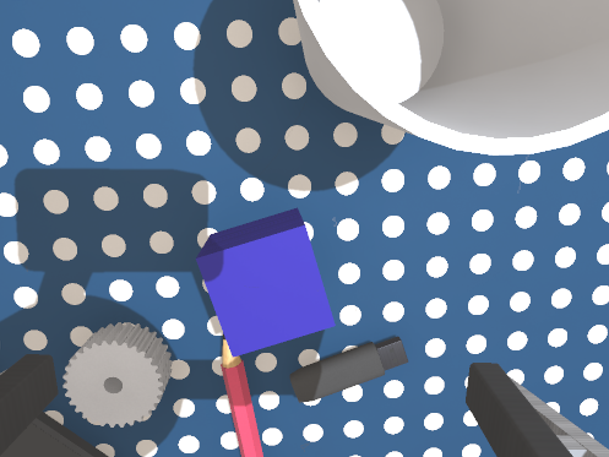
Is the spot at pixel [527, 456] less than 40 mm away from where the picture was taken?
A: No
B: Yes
A: No
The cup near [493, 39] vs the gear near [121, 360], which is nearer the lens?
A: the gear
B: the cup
B: the cup
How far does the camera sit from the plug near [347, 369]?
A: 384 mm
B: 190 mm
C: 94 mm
B: 190 mm
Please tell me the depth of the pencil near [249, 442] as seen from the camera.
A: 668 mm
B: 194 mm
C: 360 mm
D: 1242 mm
B: 194 mm
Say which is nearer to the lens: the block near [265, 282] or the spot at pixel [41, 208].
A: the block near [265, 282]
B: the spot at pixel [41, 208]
A: the block near [265, 282]
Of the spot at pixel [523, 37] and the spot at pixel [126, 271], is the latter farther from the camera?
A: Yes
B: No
A: Yes
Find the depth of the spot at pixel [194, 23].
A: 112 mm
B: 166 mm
B: 166 mm
